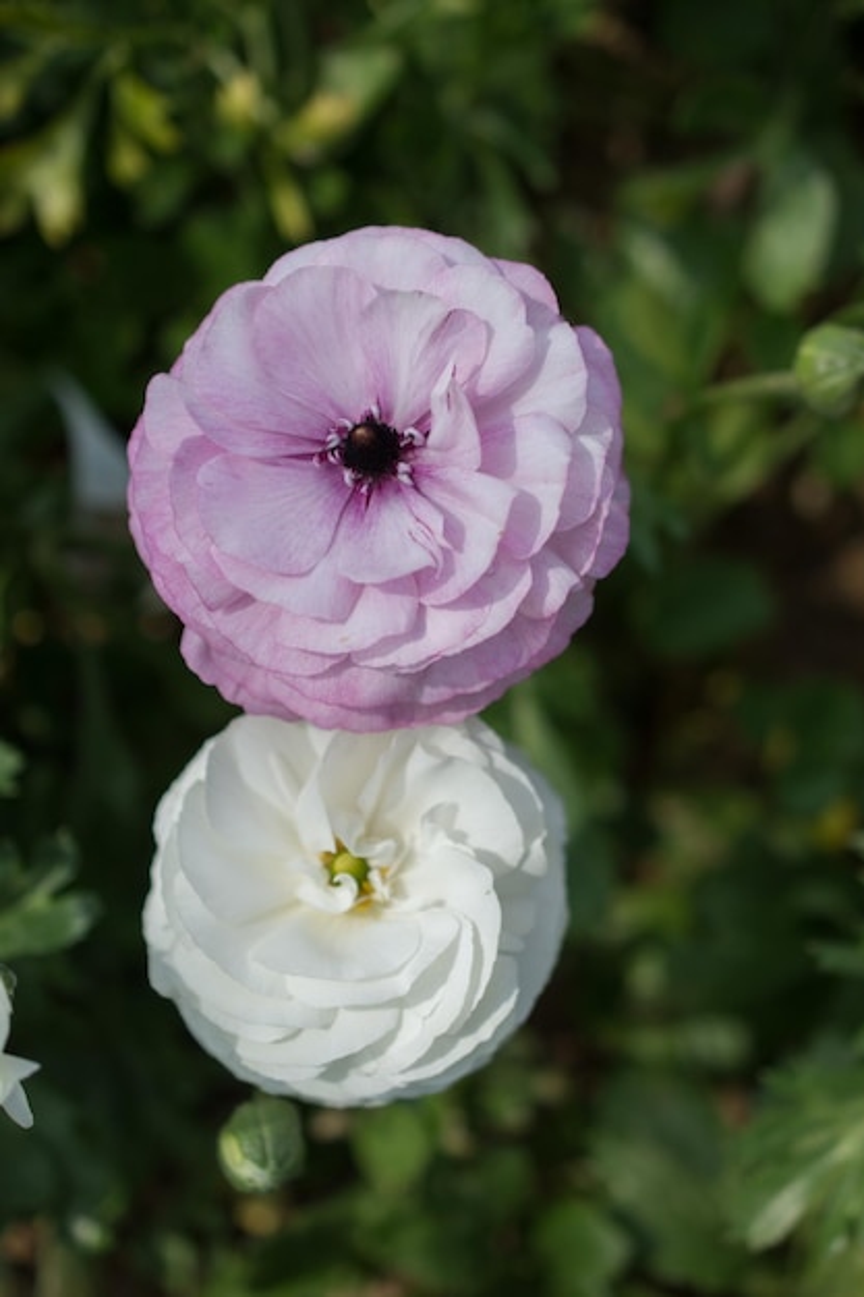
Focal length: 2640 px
Find the true width of the white flower @ <353, 906>. -> Looks like 0.067 meters.
will need to grip the pink flower @ <380, 481>, how wide is it -> About 0.079 meters, judging by the image.
Along the viewing direction, how far away is the white flower @ <353, 906>? -> The camera is 0.436 meters from the white flower @ <353, 906>.
